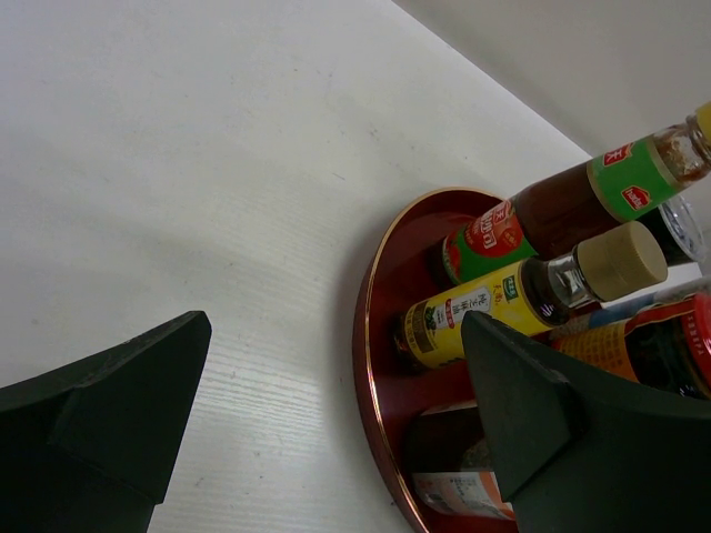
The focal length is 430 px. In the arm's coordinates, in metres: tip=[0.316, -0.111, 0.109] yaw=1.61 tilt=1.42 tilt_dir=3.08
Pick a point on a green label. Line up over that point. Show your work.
Green label: at (630, 180)
Spot straight below the gripper: (231, 381)
Offset right in the picture ≈ 0.144 m
Offset up in the picture ≈ 0.091 m
Picture right, in the arm's axes = (cos(yaw), sin(yaw)) = (cos(1.61), sin(1.61)) = (-0.039, 0.999)
Picture up, in the arm's axes = (-sin(yaw), cos(yaw)) = (-0.999, -0.039)
Move = offset right * picture right + offset up * picture up = 0.144 * (-0.039, 0.999) + 0.091 * (-0.999, -0.039) = (-0.097, 0.140) m
New position = tip + move = (0.316, -0.111) + (-0.097, 0.140) = (0.219, 0.029) m
Distance to move = sqrt((-0.097)^2 + 0.140^2) = 0.170 m
Lined up before moving (within 0.02 m)? 0.170 >= 0.02, so no
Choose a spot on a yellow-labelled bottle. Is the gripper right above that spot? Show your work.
Yellow-labelled bottle: at (531, 294)
Spot straight below the gripper: (231, 381)
Offset right in the picture ≈ 0.102 m
Offset up in the picture ≈ 0.032 m
Picture right, in the arm's axes = (cos(yaw), sin(yaw)) = (cos(1.61), sin(1.61)) = (-0.039, 0.999)
Picture up, in the arm's axes = (-sin(yaw), cos(yaw)) = (-0.999, -0.039)
Move = offset right * picture right + offset up * picture up = 0.102 * (-0.039, 0.999) + 0.032 * (-0.999, -0.039) = (-0.036, 0.101) m
New position = tip + move = (0.316, -0.111) + (-0.036, 0.101) = (0.280, -0.010) m
Distance to move = sqrt((-0.036)^2 + 0.101^2) = 0.107 m
Lined up (within 0.02 m)? 0.107 >= 0.02, so no
